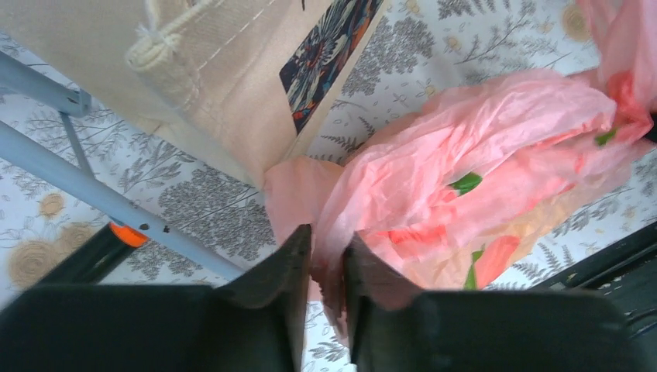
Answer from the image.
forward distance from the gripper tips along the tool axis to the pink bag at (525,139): 5.0cm
